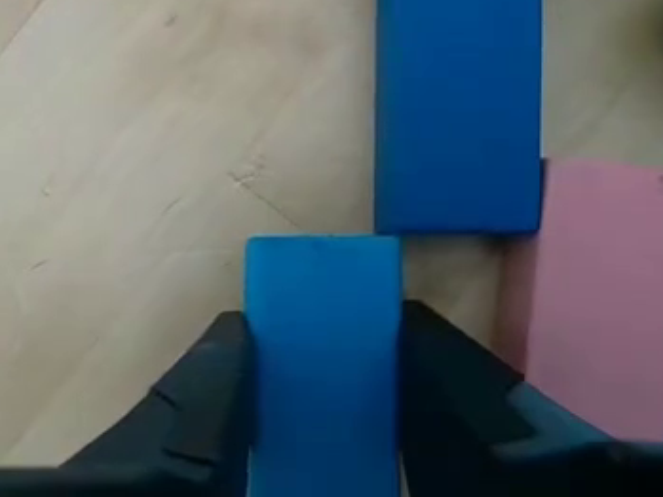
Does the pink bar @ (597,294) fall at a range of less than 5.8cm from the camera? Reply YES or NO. NO
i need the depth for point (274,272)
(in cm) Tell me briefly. That's 9.6cm.
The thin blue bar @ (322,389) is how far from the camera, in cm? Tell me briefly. I'd say 9.5cm.
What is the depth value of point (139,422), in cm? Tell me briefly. About 6.6cm.
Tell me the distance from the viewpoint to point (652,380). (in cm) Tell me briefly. Depth: 10.5cm.
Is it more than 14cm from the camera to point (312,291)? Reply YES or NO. NO
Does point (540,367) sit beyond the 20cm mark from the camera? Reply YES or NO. NO
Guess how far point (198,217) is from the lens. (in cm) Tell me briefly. Somewhere near 10.9cm.
